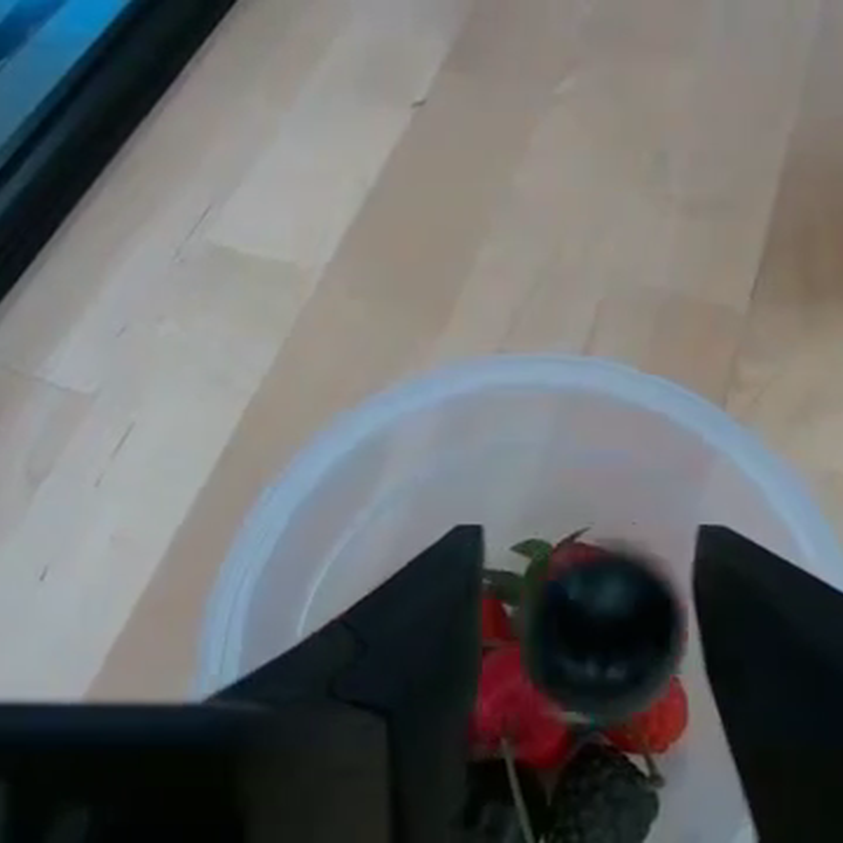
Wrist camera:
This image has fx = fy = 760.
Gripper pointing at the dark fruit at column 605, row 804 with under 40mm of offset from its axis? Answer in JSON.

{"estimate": false}

